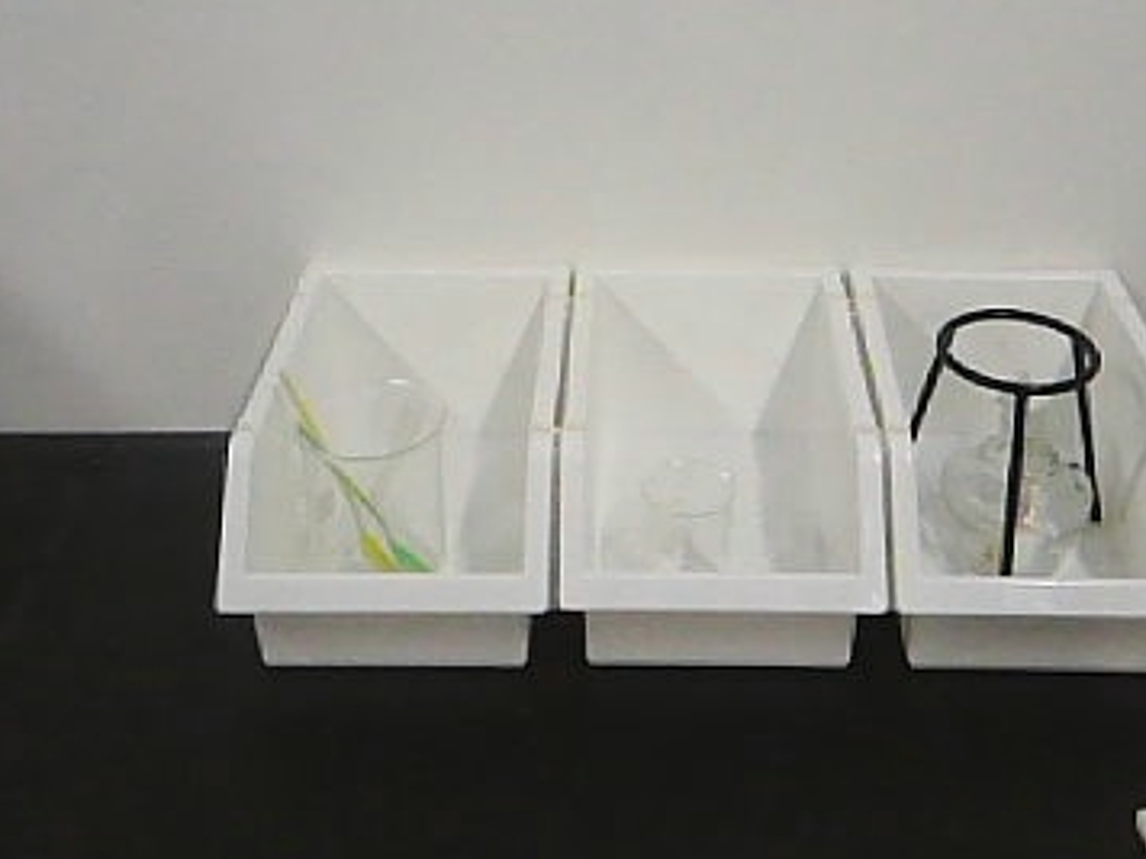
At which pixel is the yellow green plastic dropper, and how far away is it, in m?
(381, 538), 0.840 m
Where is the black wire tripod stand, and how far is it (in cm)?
(1015, 352), 92.0 cm
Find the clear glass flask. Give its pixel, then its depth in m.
(970, 445), 0.947 m
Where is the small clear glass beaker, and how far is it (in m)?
(684, 500), 0.885 m
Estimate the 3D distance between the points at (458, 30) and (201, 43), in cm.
14.1
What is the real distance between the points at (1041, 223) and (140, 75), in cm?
51.2
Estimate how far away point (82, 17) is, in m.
0.86
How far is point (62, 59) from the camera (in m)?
0.88
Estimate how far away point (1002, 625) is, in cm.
75.1
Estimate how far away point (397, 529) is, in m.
0.87
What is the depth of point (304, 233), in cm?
91.1
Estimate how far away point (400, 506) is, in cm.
88.2
